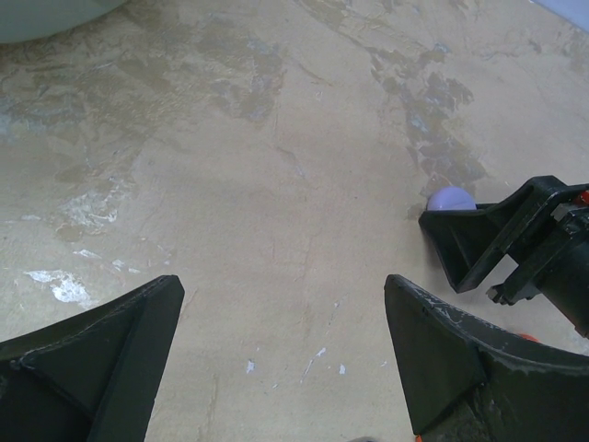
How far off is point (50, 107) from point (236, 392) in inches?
8.86

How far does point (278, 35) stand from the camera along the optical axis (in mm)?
306

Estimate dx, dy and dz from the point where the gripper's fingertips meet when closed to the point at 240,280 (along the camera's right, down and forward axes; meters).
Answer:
(-0.033, 0.015, 0.107)

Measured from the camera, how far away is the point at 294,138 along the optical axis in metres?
0.292

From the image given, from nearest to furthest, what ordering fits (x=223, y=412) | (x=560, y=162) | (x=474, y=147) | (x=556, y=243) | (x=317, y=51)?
(x=556, y=243)
(x=223, y=412)
(x=317, y=51)
(x=474, y=147)
(x=560, y=162)

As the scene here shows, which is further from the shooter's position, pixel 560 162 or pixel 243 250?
pixel 560 162

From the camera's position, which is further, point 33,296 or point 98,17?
point 98,17

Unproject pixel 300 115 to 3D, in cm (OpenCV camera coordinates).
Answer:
(0.1, -9.1, 29.9)

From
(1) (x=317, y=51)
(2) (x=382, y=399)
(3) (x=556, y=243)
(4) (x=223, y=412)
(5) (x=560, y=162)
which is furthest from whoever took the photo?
(5) (x=560, y=162)

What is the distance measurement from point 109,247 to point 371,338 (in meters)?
0.202

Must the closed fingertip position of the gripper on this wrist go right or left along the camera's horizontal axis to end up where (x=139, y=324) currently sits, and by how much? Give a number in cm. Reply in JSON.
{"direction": "left", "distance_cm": 4.1}

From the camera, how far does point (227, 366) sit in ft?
0.789

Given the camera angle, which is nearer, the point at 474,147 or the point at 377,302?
the point at 377,302

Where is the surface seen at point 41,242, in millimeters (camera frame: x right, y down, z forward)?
(-157, 11, 216)

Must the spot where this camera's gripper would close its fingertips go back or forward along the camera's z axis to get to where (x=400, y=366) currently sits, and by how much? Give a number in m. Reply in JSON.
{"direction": "back", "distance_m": 0.023}

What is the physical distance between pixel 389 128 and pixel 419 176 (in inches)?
2.05

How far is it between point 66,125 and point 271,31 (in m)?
0.179

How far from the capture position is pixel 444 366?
0.089m

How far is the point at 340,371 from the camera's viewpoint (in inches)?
10.58

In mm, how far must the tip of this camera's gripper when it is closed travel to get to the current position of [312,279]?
129

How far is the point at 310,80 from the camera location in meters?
0.309

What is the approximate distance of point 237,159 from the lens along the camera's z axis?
0.271m

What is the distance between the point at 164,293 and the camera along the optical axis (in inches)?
5.11

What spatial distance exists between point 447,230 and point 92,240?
0.850ft

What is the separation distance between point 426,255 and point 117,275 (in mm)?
247

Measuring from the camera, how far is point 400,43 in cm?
35.7

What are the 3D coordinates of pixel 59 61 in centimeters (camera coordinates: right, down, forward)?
(-16.2, -11.0, 23.9)
